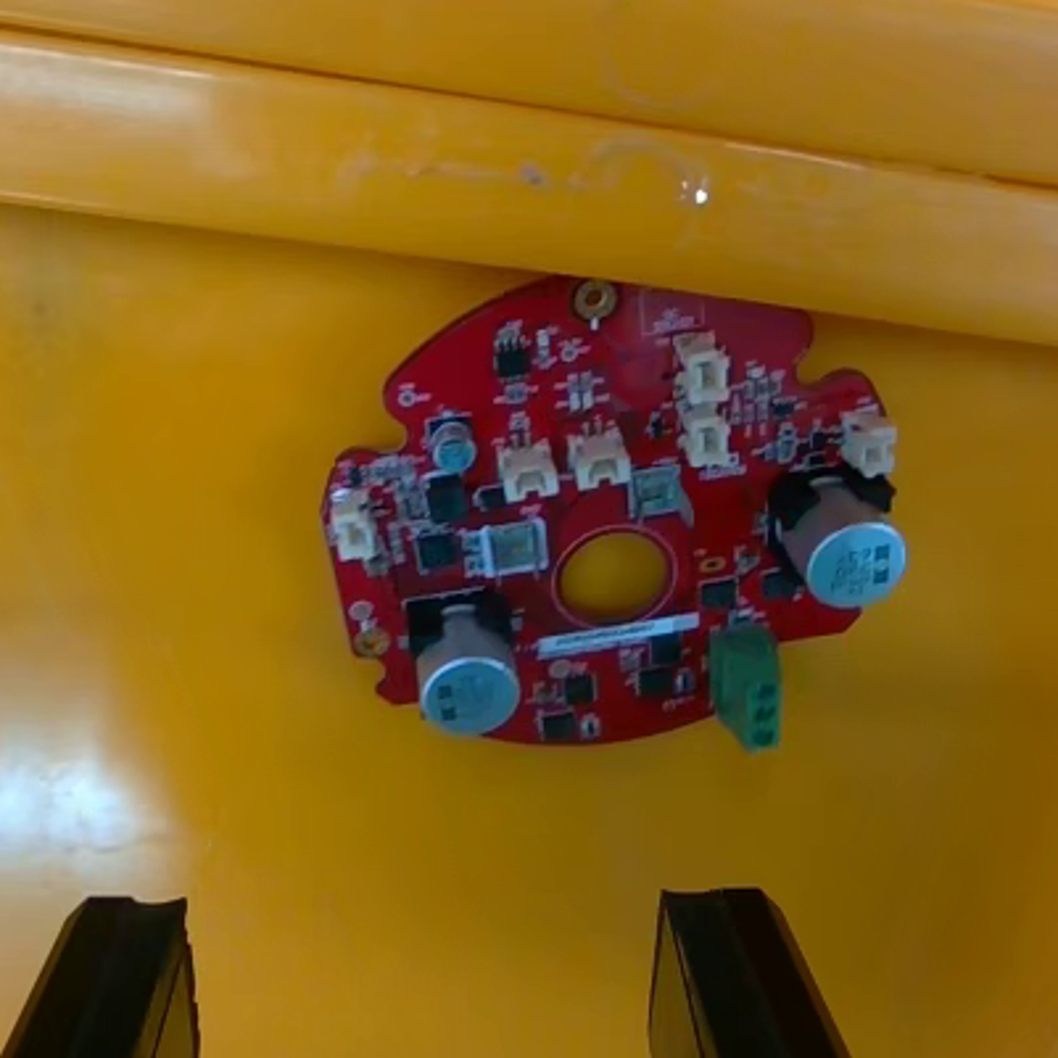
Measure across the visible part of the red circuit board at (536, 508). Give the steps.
Real span: about 7.3 cm
Endpoints: (328, 485), (765, 535)
Span in pixels = sqrt((765 - 328)^2 + (535 - 485)^2) = 440 px
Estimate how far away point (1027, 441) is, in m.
0.18
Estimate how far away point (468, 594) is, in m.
0.17
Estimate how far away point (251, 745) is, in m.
0.19
